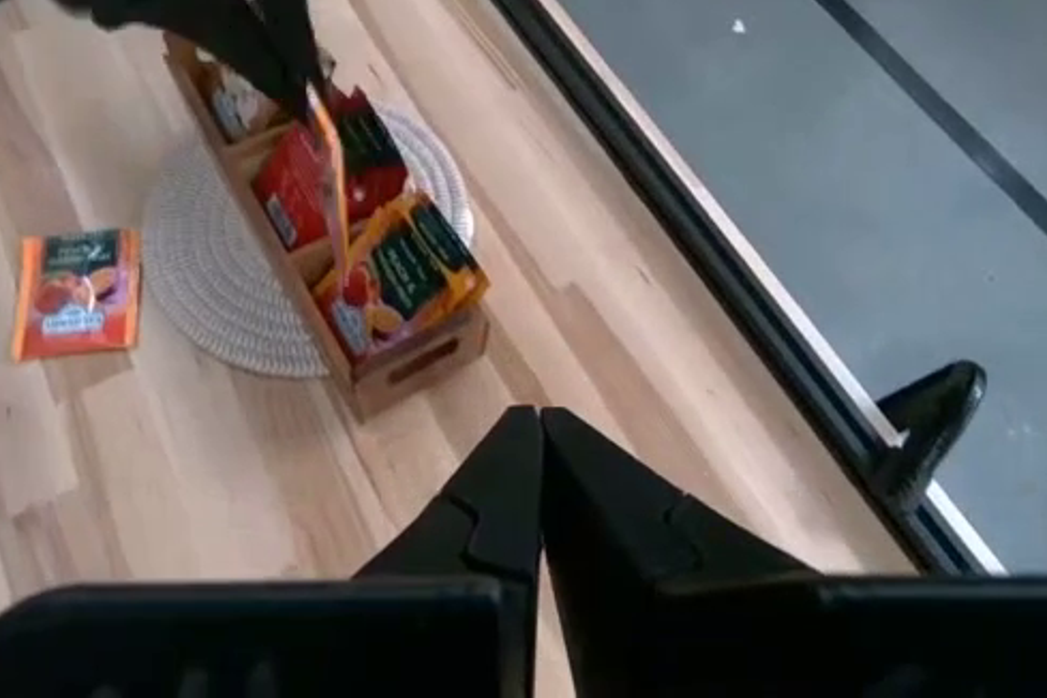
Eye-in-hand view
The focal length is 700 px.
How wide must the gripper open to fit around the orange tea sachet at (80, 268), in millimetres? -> ~66 millimetres
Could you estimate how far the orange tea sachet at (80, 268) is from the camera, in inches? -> ~15.7 inches
